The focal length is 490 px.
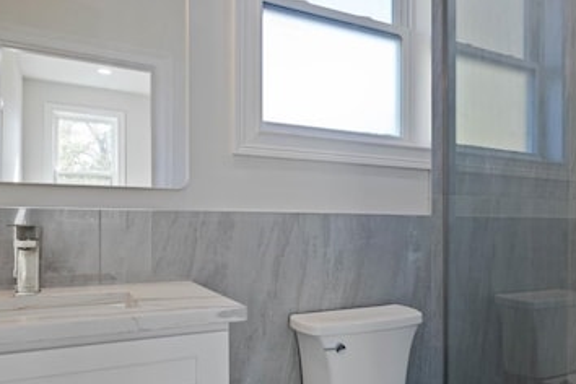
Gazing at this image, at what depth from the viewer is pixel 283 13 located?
5.79 ft

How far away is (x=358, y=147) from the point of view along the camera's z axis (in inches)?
69.6

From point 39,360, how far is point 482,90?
1.75 meters

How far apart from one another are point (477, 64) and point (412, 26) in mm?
304

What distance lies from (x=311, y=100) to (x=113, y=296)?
0.93m

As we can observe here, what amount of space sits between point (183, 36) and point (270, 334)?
951mm

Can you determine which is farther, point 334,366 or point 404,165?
point 404,165

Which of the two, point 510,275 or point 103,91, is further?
point 510,275

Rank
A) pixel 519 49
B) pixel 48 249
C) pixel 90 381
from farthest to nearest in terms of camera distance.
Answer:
1. pixel 519 49
2. pixel 48 249
3. pixel 90 381

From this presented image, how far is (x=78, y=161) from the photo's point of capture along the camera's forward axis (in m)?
1.45

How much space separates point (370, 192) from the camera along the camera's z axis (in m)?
1.78

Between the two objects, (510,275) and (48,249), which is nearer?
(48,249)

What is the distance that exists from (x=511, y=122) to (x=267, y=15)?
40.0 inches

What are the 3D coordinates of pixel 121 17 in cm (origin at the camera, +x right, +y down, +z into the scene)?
(-46, -49, 153)

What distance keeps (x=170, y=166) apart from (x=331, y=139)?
1.81ft

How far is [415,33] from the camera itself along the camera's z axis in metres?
1.96

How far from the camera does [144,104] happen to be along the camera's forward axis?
59.9 inches

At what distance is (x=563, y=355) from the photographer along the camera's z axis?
1.74 m

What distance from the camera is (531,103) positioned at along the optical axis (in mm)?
1876

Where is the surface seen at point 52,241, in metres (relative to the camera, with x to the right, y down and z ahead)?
(-0.60, 0.14, 1.38)

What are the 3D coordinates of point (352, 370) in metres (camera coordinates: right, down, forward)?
(0.20, 0.56, 1.46)

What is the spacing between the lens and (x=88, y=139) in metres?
1.46

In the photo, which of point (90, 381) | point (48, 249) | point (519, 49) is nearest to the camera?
point (90, 381)
